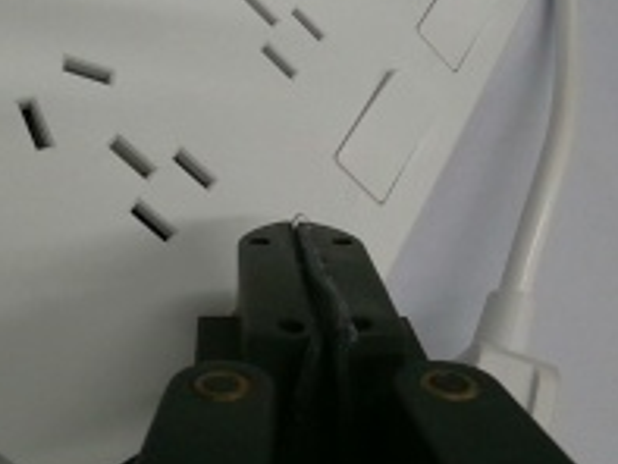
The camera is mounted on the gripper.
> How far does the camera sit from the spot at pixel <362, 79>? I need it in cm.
15 cm
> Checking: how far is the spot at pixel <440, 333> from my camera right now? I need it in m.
0.17 m
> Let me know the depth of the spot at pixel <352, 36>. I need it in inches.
6 in
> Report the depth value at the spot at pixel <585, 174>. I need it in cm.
23 cm
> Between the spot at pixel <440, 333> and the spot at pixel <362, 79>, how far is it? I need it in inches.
3 in
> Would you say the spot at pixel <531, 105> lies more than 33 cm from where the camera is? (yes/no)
no
